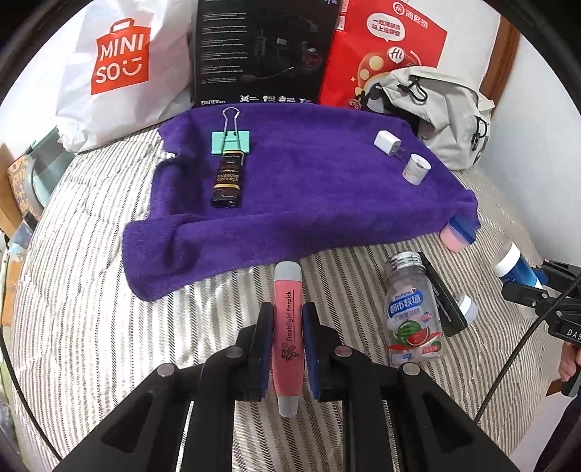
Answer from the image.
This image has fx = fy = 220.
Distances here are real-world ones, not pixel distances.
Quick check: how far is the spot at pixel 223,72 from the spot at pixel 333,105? 194 mm
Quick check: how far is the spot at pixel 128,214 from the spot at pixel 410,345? 254 mm
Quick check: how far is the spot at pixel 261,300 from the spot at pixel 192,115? 237 mm
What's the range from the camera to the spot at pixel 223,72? 250 mm
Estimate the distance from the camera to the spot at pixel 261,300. 146 mm
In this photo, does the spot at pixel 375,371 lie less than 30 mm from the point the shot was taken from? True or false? false
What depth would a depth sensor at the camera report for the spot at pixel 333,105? 323 mm
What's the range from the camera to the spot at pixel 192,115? 221 mm
